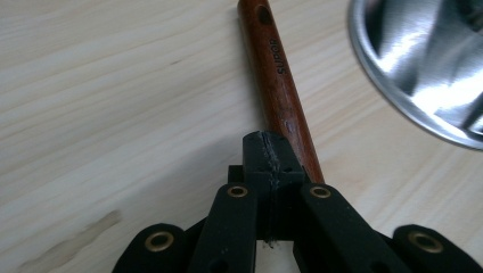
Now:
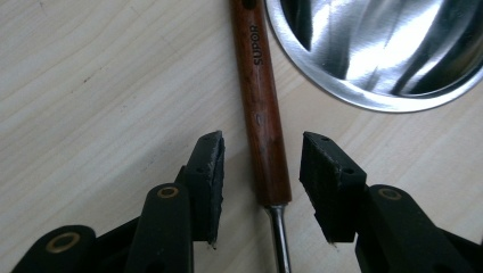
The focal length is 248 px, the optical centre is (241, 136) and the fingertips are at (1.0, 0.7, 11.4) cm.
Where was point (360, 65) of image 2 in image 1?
[432, 97]
